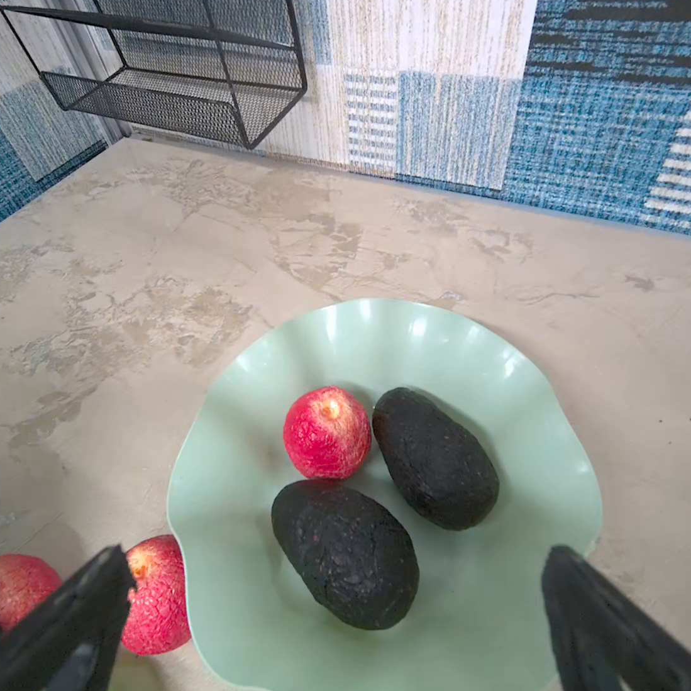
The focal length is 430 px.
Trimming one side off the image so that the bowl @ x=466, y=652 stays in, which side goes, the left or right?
left
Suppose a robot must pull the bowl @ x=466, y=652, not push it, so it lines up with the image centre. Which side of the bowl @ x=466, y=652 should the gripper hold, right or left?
left
